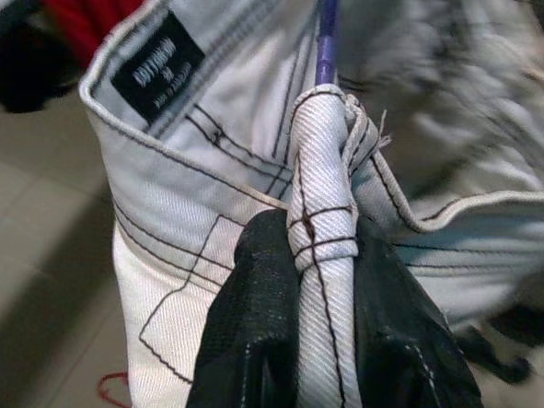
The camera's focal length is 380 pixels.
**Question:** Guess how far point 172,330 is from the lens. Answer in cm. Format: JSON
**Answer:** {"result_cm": 10.5}

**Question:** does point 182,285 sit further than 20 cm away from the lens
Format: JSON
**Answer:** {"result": false}

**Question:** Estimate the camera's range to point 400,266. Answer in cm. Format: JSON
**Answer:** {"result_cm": 6.9}

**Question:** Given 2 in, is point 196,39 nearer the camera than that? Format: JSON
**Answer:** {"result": false}

